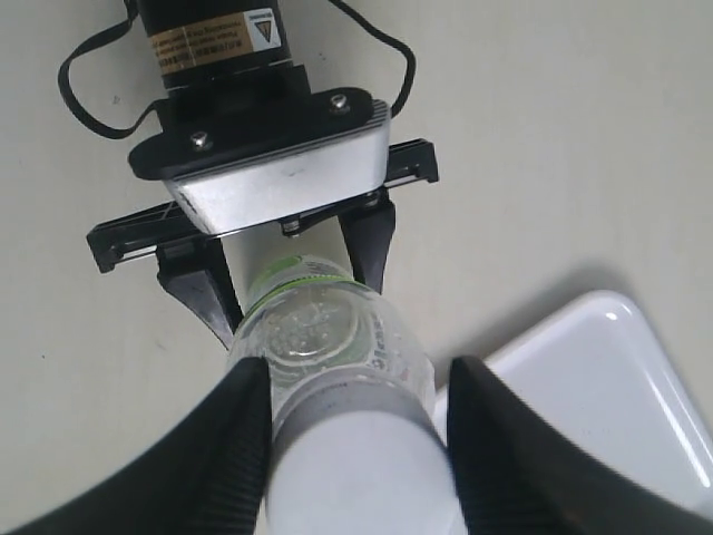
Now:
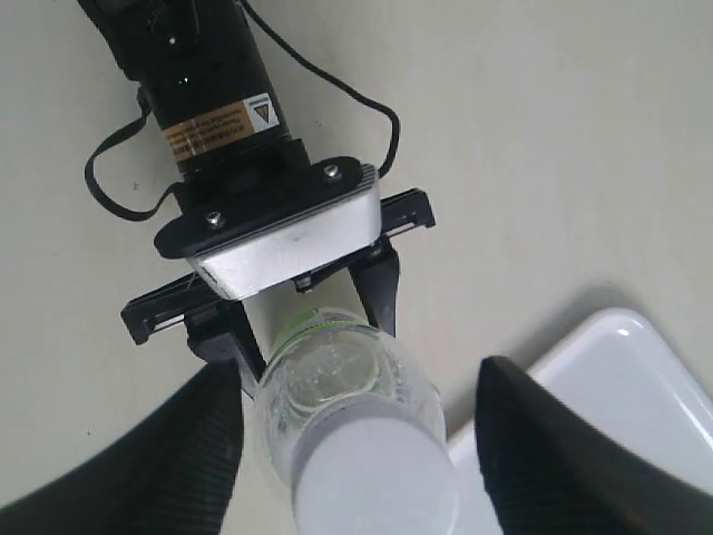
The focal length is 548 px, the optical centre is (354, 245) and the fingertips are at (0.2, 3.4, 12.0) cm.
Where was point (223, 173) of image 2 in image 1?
[214, 91]
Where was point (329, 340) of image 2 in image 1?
[316, 297]
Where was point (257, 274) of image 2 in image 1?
[243, 209]
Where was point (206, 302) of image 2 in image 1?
[182, 235]
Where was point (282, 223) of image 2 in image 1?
[277, 154]
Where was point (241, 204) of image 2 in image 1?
[232, 127]
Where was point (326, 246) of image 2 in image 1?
[325, 187]
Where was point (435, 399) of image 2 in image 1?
[425, 366]
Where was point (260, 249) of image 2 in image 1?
[249, 180]
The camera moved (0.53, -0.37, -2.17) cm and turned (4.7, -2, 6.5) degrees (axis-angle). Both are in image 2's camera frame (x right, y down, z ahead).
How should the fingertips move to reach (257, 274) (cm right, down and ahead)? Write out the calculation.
In image 1: (243, 209)
Lens distortion: small
Corrected for the turn = (243, 209) rotated by (-4.7, 2, -6.5) degrees = (262, 266)
Disparity in y = 266 - 274 = -8 px, too small to triangulate
Depth by eye ≈ 19.7 cm
Right of the camera = (x - centre x) × depth / focal length = (257 - 354) × 19.7 / 548 = -3.5 cm
Down from the camera = (y - centre y) × depth / focal length = (274 - 245) × 19.7 / 548 = 1.0 cm
From the fingertips = (right, down, depth) - fingertips = (-3.5, 1.0, 19.7) - (0.2, 3.4, 12.0) = (-3.7, -2.4, 7.7) cm
Between the fingers? no
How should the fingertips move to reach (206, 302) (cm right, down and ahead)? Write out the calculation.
In image 1: (182, 235)
Lens distortion: small
Corrected for the turn = (182, 235) rotated by (-4.7, 2, -6.5) degrees = (205, 298)
Disparity in y = 298 - 302 = -4 px, too small to triangulate
Depth by eye ≈ 27.5 cm
Right of the camera = (x - centre x) × depth / focal length = (206 - 354) × 27.5 / 548 = -7.4 cm
Down from the camera = (y - centre y) × depth / focal length = (302 - 245) × 27.5 / 548 = 2.9 cm
From the fingertips = (right, down, depth) - fingertips = (-7.4, 2.9, 27.5) - (0.2, 3.4, 12.0) = (-7.6, -0.5, 15.5) cm
Between the fingers? no
